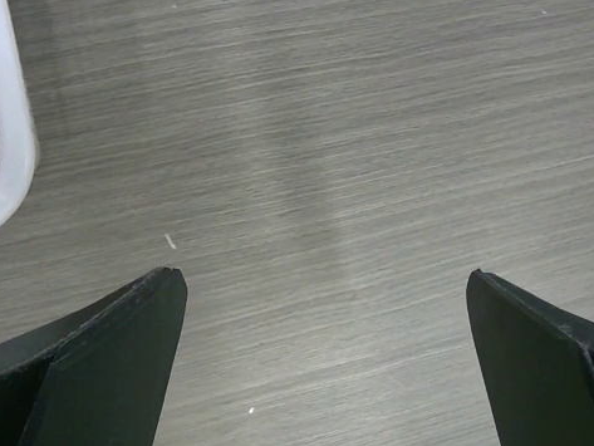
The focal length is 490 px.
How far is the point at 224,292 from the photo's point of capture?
31.6cm

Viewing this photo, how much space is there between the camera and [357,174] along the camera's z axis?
0.320m

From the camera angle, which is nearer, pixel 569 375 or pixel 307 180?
pixel 569 375

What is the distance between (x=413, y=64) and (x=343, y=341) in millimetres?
188

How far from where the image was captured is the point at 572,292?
0.329m

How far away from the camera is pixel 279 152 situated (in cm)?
31.7

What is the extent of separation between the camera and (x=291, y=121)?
1.040 feet

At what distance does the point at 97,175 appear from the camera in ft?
1.019

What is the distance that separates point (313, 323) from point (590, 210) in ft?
0.685

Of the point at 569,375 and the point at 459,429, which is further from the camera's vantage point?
the point at 459,429

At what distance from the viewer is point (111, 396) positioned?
0.341ft

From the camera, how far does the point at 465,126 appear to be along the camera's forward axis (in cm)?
32.3

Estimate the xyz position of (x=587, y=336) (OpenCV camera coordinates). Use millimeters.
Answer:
(55, 21, 89)

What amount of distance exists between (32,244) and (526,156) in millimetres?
323

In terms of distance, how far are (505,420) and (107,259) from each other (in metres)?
0.258

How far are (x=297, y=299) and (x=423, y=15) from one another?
20.5 cm

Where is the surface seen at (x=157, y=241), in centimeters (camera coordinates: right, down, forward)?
(-8.6, 1.2, 31.3)

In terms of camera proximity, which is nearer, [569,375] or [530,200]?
[569,375]

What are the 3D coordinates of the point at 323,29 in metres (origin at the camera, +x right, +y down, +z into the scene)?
(0.017, -0.125, 0.318)

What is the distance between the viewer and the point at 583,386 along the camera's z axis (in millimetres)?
79

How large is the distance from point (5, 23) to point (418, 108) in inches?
9.02
